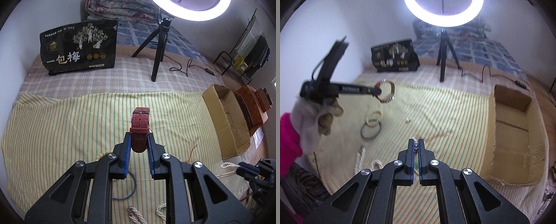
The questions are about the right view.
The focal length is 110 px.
**Question:** I want the one farther from the camera, the surface at (x=418, y=100) or the surface at (x=395, y=70).
**Answer:** The surface at (x=395, y=70) sits farther back.

**Question:** How much farther from the viewer is the surface at (x=359, y=122) than the surface at (x=357, y=183)?
**Answer:** It's 0.269 m farther away.

**Question:** If you stretched a string from the surface at (x=495, y=117) straight to the surface at (x=359, y=122), how long would it be?
**Answer:** The distance is about 0.384 m.

**Question:** is the surface at (x=481, y=175) closer than 0.067 m to the camera
**Answer:** nope

**Question:** Is the surface at (x=483, y=59) set back farther from the camera than the surface at (x=495, y=117)?
**Answer:** yep

